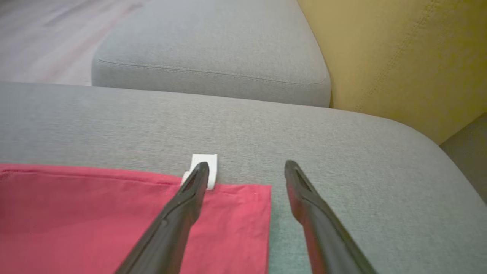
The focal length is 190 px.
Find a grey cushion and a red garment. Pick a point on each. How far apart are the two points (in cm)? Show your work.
Grey cushion: pixel (229, 48), depth ≈ 39.9 cm
Red garment: pixel (78, 211), depth ≈ 14.0 cm
Offset across the image ≈ 28.4 cm
Depth offset = 39.9 - 14.0 = 25.9 cm
Distance = sqrt(offset across the image^2 + depth offset^2) = sqrt(28.4^2 + 25.9^2) = 38.4 cm
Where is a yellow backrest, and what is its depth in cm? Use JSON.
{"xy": [403, 46], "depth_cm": 30.0}
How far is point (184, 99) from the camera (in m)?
0.28
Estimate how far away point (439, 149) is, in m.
0.29
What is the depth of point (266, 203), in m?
0.16
